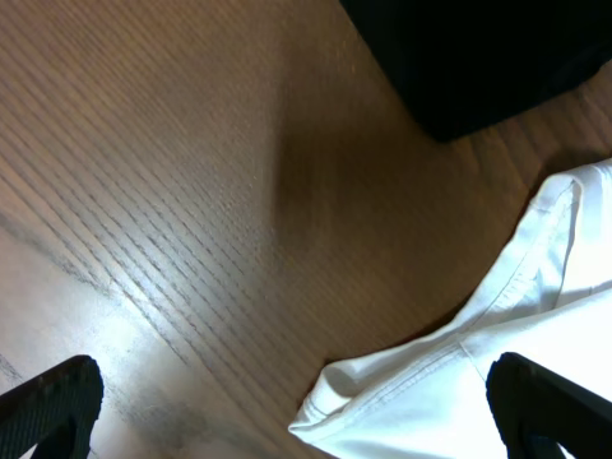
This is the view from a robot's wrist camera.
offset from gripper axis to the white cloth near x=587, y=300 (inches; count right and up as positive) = [+6.1, -2.3]
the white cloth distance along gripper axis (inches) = 4.3
